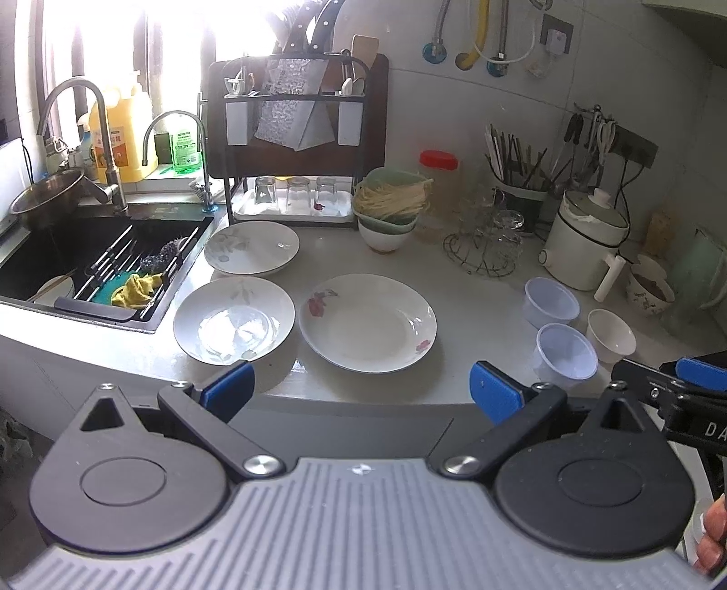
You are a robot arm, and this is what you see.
Next: the spot at pixel (132, 250) or the spot at pixel (132, 455), which is closer to the camera? The spot at pixel (132, 455)
Next: the spot at pixel (651, 274) or the spot at pixel (413, 349), which is closer to the camera? The spot at pixel (413, 349)
Next: the spot at pixel (492, 457) or the spot at pixel (341, 271), which is closer to the camera? The spot at pixel (492, 457)
